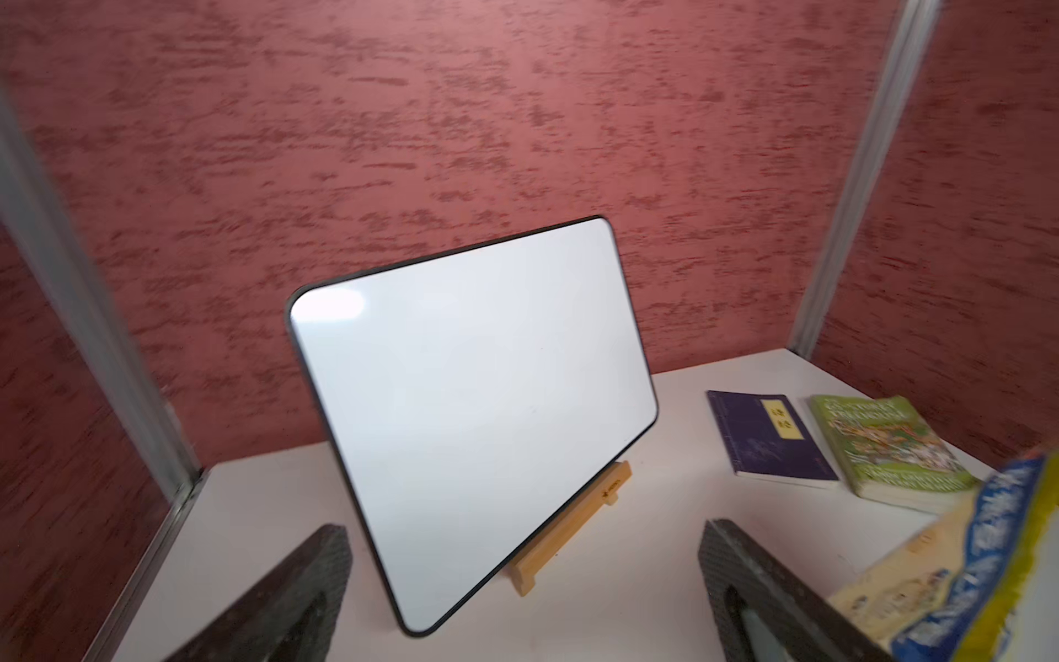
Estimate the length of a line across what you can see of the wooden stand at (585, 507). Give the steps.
Physical size: about 19.2 cm
Opposite edges: (513, 583), (628, 463)
Size in pixels = sqrt((628 - 513)^2 + (583 - 463)^2) = 166 px
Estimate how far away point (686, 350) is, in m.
0.783
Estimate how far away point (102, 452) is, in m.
0.449
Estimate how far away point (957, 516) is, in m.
0.228
